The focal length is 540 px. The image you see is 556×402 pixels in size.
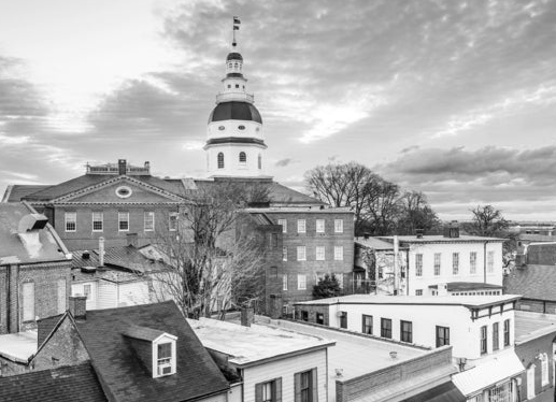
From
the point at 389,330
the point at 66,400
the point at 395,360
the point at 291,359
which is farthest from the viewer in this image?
the point at 389,330

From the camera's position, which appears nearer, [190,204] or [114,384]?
[114,384]

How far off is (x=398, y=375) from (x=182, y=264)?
1876cm

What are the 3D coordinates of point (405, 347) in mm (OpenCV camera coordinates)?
(6795, 7949, 29029)

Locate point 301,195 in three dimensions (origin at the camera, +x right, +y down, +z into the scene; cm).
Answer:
(309, -65, 7493)

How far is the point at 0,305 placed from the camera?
30296 mm

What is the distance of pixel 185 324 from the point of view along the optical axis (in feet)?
63.4

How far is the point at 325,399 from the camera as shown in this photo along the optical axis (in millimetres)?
21035

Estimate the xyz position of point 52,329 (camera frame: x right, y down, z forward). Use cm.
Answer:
(-915, 523, 2090)

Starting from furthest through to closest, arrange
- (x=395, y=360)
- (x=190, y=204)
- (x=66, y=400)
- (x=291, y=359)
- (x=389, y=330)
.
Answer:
1. (x=190, y=204)
2. (x=389, y=330)
3. (x=395, y=360)
4. (x=291, y=359)
5. (x=66, y=400)

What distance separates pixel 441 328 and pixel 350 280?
22.0 metres

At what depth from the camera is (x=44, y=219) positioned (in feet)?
112

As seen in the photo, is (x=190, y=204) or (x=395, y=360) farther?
(x=190, y=204)

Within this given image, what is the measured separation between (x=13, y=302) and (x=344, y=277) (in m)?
30.9

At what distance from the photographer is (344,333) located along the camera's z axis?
32133 millimetres

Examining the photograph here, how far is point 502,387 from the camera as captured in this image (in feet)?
103

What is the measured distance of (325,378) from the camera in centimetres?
2099

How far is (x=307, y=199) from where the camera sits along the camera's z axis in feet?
243

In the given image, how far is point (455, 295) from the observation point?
4345 centimetres

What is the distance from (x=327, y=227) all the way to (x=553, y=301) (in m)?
20.1

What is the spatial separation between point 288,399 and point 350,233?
34191mm

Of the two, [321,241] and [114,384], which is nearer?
[114,384]

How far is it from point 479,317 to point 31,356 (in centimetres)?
2290
